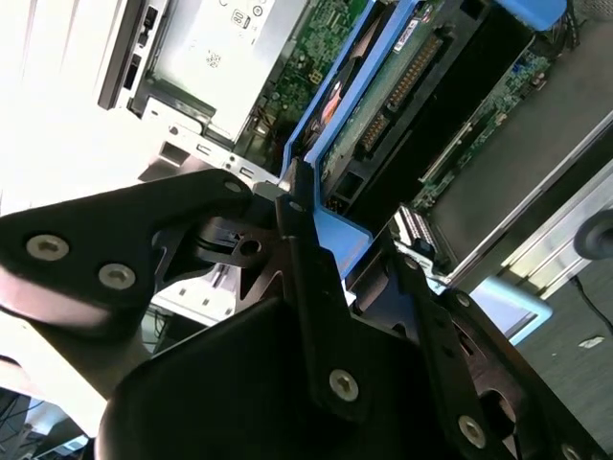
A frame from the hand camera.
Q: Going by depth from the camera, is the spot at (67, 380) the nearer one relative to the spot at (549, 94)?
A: Yes
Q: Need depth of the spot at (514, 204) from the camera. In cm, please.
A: 32.6cm
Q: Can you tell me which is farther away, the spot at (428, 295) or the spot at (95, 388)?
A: The spot at (428, 295)
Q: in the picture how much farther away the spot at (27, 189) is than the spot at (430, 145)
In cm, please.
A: 37.9cm
